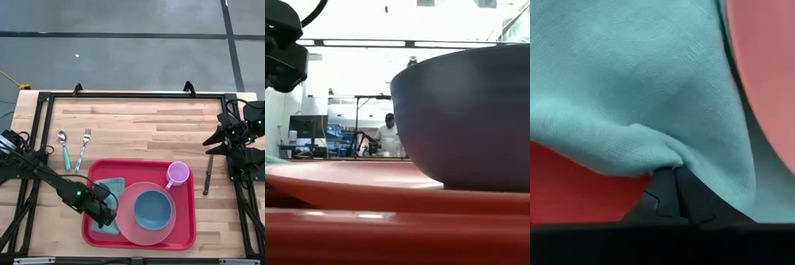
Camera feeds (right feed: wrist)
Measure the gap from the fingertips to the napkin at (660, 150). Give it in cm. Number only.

1.4

